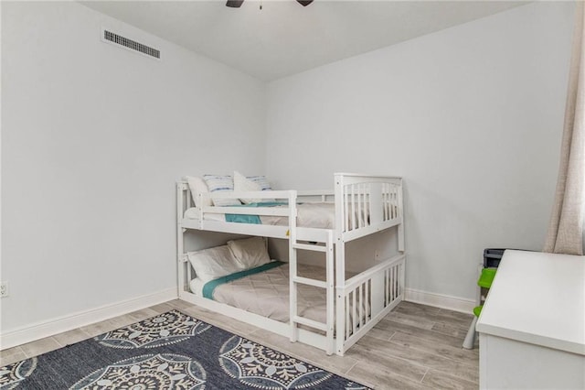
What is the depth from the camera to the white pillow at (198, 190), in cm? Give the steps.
Edge pixels: (188, 175), (199, 207)
True size parallel to the image plane ~ 31.9 cm
Size in pixels = sqrt((199 - 188)**2 + (207 - 175)**2) = 34 px
Focal length ~ 310 px
Distance from the camera = focal length * true size / size in pixels = 310 * 31.9 / 34 = 290.9 cm
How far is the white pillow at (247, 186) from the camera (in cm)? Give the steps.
Edge pixels: (244, 175), (245, 204)
True size parallel to the image plane ~ 29.4 cm
Size in pixels = sqrt((245 - 244)**2 + (204 - 175)**2) = 29 px
Distance from the camera = focal length * true size / size in pixels = 310 * 29.4 / 29 = 314.3 cm
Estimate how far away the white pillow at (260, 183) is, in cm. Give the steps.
Edge pixels: (246, 177), (271, 189)
True size parallel to the image plane ~ 32.1 cm
Size in pixels = sqrt((271 - 246)**2 + (189 - 177)**2) = 28 px
Distance from the camera = focal length * true size / size in pixels = 310 * 32.1 / 28 = 355.4 cm
